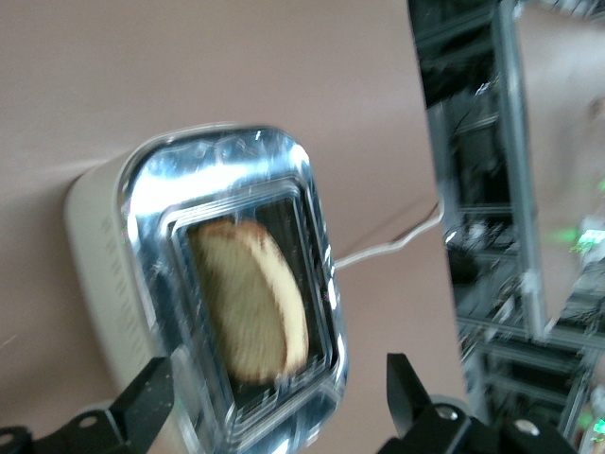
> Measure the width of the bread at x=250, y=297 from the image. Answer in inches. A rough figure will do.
about 2 inches
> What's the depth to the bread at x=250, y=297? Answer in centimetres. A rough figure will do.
about 23 centimetres
